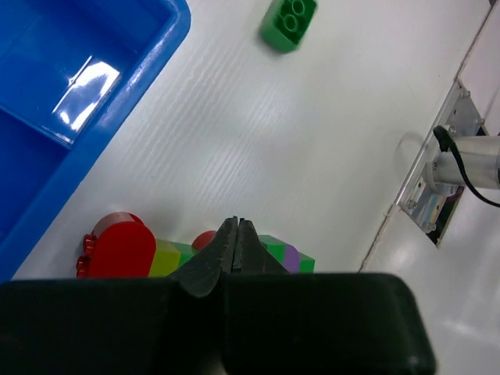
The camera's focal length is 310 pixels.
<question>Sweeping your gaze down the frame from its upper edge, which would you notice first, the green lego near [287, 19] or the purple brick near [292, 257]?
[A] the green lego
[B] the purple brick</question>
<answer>[A] the green lego</answer>
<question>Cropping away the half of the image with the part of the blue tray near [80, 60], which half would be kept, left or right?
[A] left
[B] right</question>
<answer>[B] right</answer>
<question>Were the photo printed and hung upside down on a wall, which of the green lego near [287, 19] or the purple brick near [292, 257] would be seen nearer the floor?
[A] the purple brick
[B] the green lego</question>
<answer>[B] the green lego</answer>
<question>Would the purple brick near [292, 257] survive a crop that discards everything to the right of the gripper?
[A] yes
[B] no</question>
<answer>[B] no</answer>
